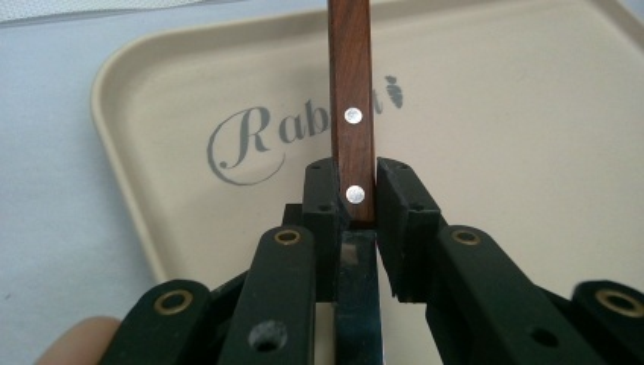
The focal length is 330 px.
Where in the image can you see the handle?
x=351, y=114
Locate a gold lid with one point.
No gold lid in this image
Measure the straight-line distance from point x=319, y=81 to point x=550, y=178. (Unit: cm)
13.1 centimeters
